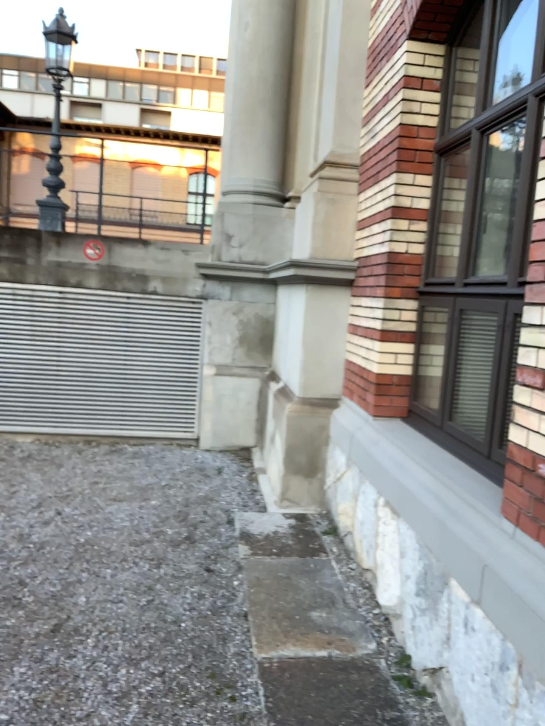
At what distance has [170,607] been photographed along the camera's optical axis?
10.4 feet

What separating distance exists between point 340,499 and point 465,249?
1.88m

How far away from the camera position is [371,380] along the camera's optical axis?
418 cm

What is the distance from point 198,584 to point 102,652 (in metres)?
0.77

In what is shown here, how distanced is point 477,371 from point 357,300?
117 cm

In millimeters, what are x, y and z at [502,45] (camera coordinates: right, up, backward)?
(1426, 1913, -3744)

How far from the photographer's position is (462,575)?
2.32m

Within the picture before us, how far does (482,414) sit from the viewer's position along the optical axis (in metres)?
3.28

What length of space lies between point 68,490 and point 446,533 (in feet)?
10.8

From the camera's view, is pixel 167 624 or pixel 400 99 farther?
pixel 400 99

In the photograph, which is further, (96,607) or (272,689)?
(96,607)

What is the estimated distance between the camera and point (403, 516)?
3057 mm

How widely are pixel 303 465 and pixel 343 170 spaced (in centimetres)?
230

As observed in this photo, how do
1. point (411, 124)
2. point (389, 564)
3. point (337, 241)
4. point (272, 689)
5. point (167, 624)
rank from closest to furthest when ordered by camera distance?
1. point (272, 689)
2. point (167, 624)
3. point (389, 564)
4. point (411, 124)
5. point (337, 241)

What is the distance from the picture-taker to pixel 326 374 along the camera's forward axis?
15.6 ft

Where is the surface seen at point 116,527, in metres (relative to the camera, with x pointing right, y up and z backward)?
(-1.06, -1.18, -4.15)

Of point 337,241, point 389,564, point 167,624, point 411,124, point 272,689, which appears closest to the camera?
point 272,689

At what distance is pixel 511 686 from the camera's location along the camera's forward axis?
75.9 inches

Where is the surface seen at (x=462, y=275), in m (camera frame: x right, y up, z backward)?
(1.24, 0.52, -3.92)

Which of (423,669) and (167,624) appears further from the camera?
(167,624)

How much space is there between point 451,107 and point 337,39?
1.65 m

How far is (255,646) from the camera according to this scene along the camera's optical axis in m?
2.83

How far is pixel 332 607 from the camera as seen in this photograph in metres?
3.21
